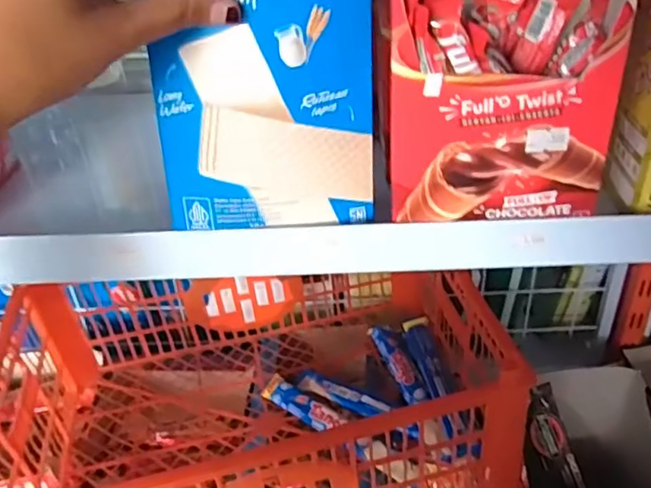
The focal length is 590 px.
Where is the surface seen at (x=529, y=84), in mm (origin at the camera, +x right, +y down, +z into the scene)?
(97, -75, 274)

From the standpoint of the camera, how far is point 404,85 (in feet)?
0.926

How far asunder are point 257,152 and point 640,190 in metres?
0.210

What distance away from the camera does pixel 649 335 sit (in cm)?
73.2

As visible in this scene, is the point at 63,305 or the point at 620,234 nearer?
the point at 620,234

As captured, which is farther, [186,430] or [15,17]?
[186,430]

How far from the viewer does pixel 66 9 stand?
0.696ft

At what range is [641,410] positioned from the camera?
0.493m

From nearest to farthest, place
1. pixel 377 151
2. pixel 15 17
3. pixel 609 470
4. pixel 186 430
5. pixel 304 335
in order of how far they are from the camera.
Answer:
pixel 15 17, pixel 377 151, pixel 609 470, pixel 186 430, pixel 304 335

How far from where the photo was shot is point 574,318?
74.4 centimetres

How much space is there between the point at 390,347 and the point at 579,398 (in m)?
0.193

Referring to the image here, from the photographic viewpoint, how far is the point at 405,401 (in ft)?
1.868

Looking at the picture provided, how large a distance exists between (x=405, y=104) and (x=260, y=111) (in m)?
0.071

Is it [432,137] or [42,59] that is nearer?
[42,59]

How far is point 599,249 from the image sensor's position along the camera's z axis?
331 mm

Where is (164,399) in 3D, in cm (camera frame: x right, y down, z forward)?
(-16.2, 16.0, 62.0)

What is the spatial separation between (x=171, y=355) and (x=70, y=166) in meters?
0.359

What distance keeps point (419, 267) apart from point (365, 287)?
33.2 centimetres

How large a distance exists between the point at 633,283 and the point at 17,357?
25.51 inches

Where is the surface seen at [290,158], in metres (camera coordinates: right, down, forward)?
(-0.017, -0.044, 0.308)

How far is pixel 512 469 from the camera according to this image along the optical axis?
1.580 feet

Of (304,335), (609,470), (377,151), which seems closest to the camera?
(377,151)

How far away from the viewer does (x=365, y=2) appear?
279mm
